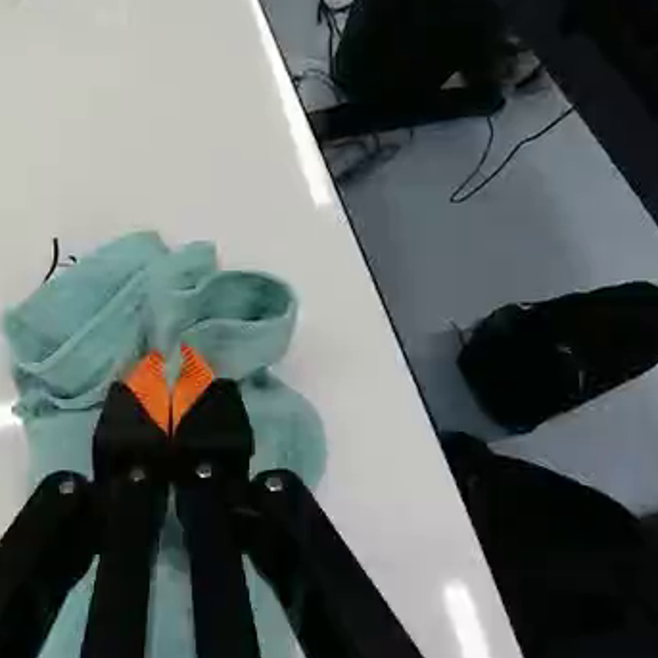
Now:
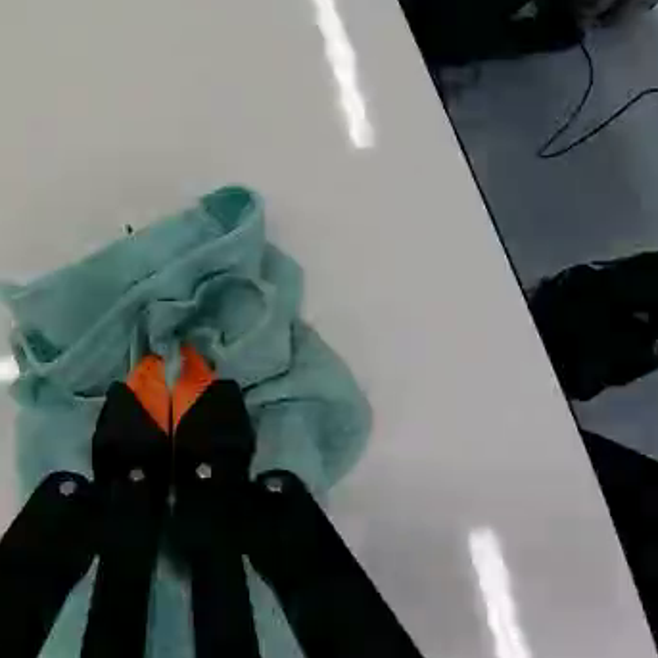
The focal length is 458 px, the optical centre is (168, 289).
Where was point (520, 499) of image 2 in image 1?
[376, 461]
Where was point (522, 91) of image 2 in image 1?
[452, 150]
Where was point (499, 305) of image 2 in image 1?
[360, 302]
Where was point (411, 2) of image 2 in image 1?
[350, 74]
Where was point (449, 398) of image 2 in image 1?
[317, 376]
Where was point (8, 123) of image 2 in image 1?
out of view
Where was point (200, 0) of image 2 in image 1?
[125, 60]
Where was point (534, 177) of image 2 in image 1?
[466, 226]
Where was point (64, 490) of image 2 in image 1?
on the gripper
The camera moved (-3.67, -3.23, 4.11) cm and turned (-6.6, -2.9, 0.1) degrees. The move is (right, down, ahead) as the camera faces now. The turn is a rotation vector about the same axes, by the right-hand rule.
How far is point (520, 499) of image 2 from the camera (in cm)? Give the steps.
Same point in image 1: (376, 461)
Lens distortion: small
Corrected for the turn = (376, 461) rotated by (6.6, 2.9, -0.1) degrees = (397, 406)
Shift in x = 397 - 520 = -123 px
Pixels from centre = 397 - 168 = 229 px
Depth = (focal length × move right - pixels from centre × move ahead) / shift = (458 × (-3.67) - 229 × 4.11) / (-123) = (-1680.86 - 941.19) / (-123) = -2622.05 / (-123) = 21.3 cm
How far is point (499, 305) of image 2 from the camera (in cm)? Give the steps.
Same point in image 1: (360, 302)
Lens distortion: small
Corrected for the turn = (360, 302) rotated by (6.6, 2.9, -0.1) degrees = (389, 248)
Shift in x = 389 - 499 = -110 px
Pixels from centre = 389 - 168 = 221 px
Depth = (focal length × move right - pixels from centre × move ahead) / shift = (458 × (-3.67) - 221 × 4.11) / (-110) = (-1680.86 - 908.31) / (-110) = -2589.17 / (-110) = 23.5 cm
